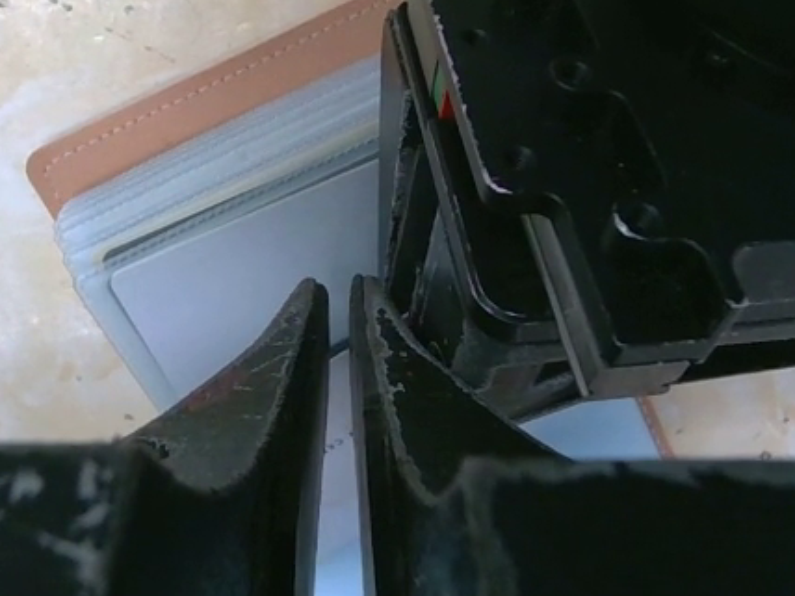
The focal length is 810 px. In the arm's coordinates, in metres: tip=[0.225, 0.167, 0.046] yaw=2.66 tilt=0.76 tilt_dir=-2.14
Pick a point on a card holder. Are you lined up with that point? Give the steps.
Card holder: pixel (225, 272)
Spot straight below the gripper: (329, 254)
Offset right in the image ≈ -0.022 m
Offset up in the image ≈ 0.002 m
Image right, in the arm's axes = (cos(yaw), sin(yaw)) = (cos(2.66), sin(2.66)) = (-0.886, 0.463)
Image up, in the arm's axes = (-sin(yaw), cos(yaw)) = (-0.463, -0.886)
Move = offset right × image right + offset up × image up = -0.022 × (-0.886, 0.463) + 0.002 × (-0.463, -0.886) = (0.019, -0.012) m
New position = tip + move = (0.225, 0.167) + (0.019, -0.012) = (0.244, 0.155) m
Length of the move = √(0.019² + (-0.012)²) = 0.022 m
Lined up (within 0.02 m)? 0.022 ≥ 0.02, so no
